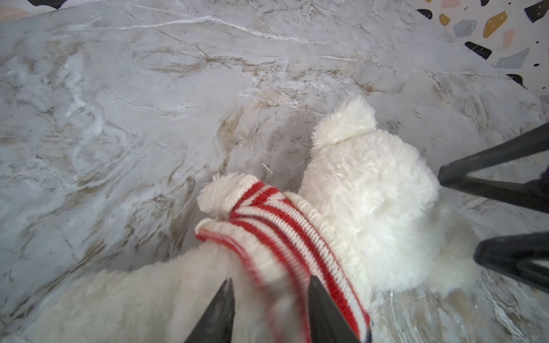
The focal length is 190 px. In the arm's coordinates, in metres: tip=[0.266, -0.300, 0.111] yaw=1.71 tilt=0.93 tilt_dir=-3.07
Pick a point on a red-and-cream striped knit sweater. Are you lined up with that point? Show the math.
Red-and-cream striped knit sweater: pixel (283, 250)
Spot straight below the gripper: (267, 291)
Gap right in the picture ≈ 0.010 m
Gap up in the picture ≈ 0.019 m
Picture right, in the arm's axes = (cos(yaw), sin(yaw)) = (cos(1.71), sin(1.71)) = (-0.139, 0.990)
Picture up, in the arm's axes = (-sin(yaw), cos(yaw)) = (-0.990, -0.139)
Move = gap right × picture right + gap up × picture up = 0.010 × (-0.139, 0.990) + 0.019 × (-0.990, -0.139) = (-0.020, 0.007) m
New position = tip + move = (0.266, -0.300) + (-0.020, 0.007) = (0.246, -0.293) m
Distance to move = √((-0.020)² + 0.007²) = 0.021 m
Lined up (within 0.02 m)? 0.021 ≥ 0.02, so no
